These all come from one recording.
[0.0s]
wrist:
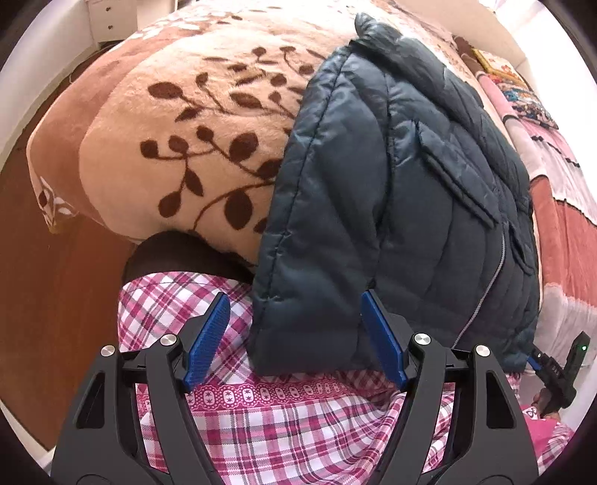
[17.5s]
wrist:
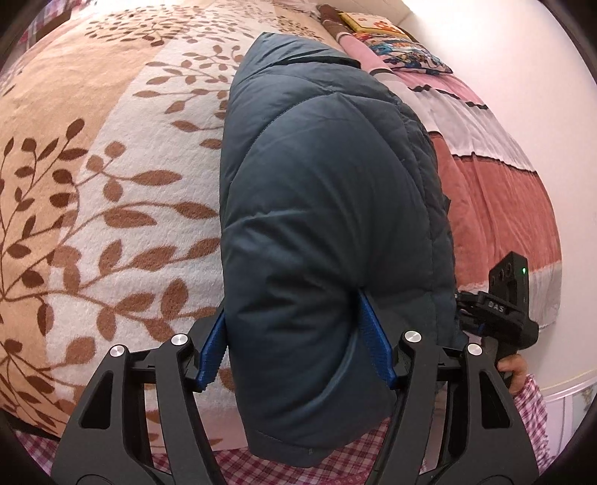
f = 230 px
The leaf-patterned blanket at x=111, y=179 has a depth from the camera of 5.6 inches.
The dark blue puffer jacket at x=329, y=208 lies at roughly 4.1 inches from the camera.
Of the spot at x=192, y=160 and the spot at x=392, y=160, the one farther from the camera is the spot at x=192, y=160.
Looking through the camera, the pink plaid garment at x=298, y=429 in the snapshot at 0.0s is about 4.2 inches away.
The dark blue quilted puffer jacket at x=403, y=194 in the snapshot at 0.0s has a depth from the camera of 6.0 inches.
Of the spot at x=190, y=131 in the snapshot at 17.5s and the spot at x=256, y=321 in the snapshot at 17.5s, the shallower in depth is the spot at x=256, y=321 in the snapshot at 17.5s.
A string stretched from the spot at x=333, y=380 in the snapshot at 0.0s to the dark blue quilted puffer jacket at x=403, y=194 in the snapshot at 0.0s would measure 6.1 inches.
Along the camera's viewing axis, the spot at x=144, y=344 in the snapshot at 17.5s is 4.7 inches out.
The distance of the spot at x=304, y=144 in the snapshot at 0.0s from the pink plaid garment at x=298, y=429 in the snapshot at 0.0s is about 6.9 inches.
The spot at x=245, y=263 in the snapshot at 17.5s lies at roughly 4.0 inches from the camera.
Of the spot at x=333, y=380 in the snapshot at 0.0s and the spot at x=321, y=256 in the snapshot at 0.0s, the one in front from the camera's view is the spot at x=321, y=256 in the snapshot at 0.0s.
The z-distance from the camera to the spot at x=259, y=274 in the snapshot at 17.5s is 3.9 inches.
